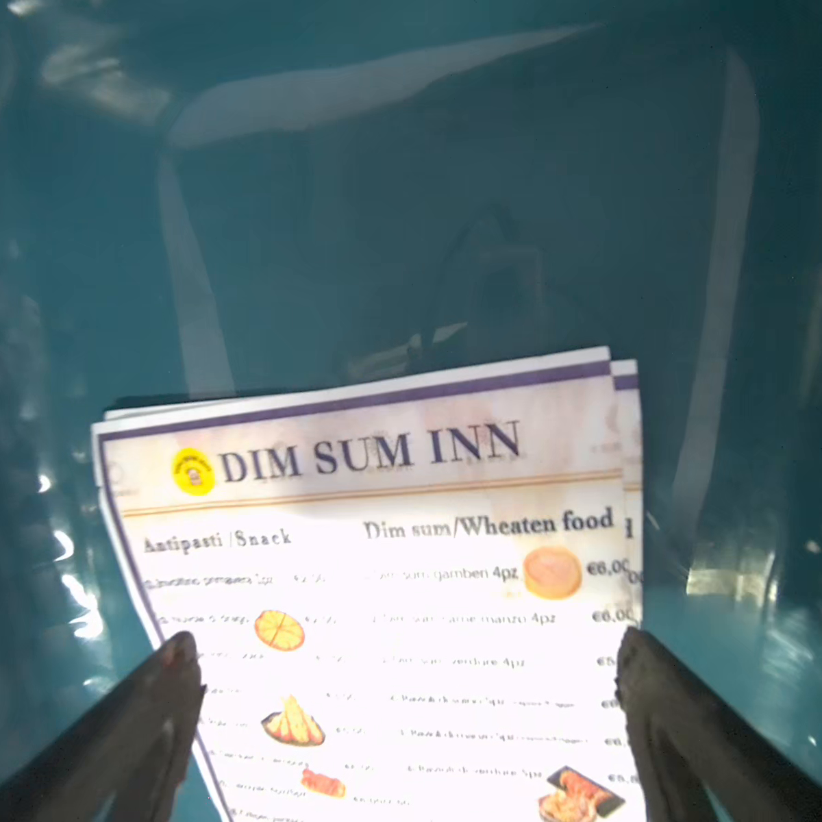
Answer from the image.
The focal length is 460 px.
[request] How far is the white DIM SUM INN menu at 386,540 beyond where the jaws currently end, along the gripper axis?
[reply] 31 mm more.
